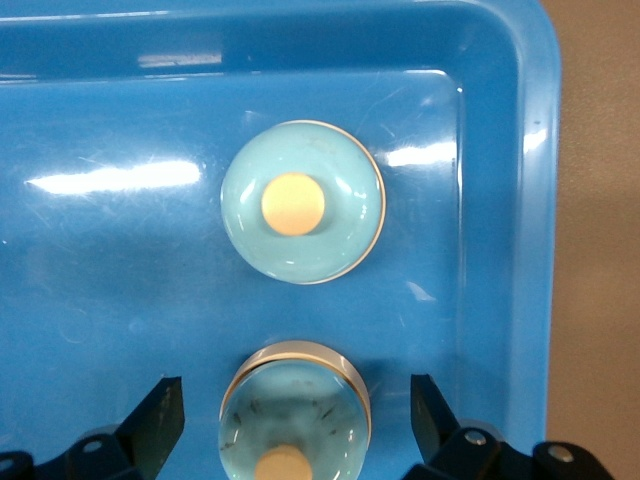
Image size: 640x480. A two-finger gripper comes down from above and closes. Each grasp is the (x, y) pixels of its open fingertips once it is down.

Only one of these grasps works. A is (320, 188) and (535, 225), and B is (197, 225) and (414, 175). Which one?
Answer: B

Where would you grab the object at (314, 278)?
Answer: [[296, 95], [318, 306]]

